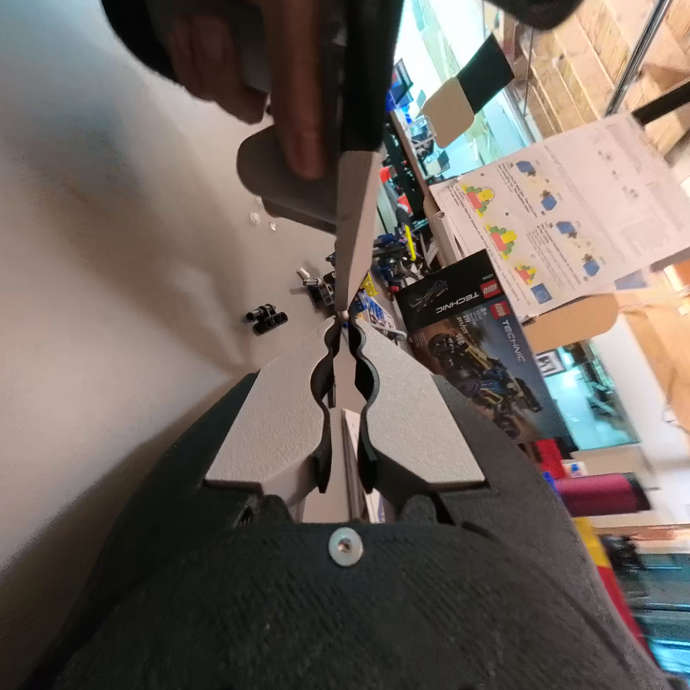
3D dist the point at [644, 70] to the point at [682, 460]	588.9cm
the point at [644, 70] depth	329.5cm
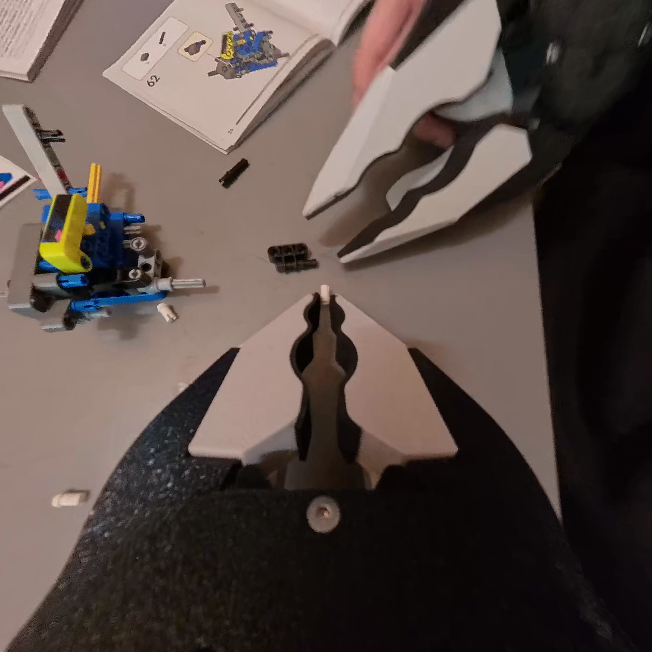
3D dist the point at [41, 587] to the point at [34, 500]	3.3cm
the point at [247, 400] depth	7.7cm
